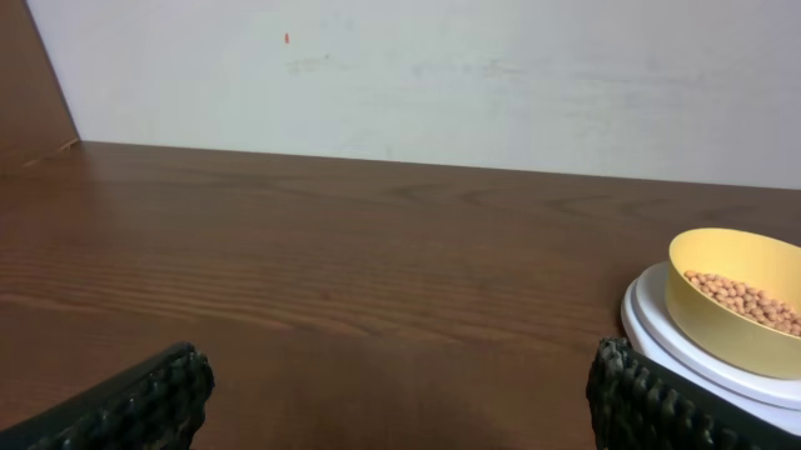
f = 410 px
Compared with the fingertips, the bowl seen at (x=741, y=255) sits off to the side by 10 inches to the right.
The fingertips would come level with the bowl seen at (x=741, y=255) after a forward move of 8 inches.
For the arm to point straight at the scale seen at (x=766, y=395), its up/down shift in the gripper's own frame is 5 inches down.
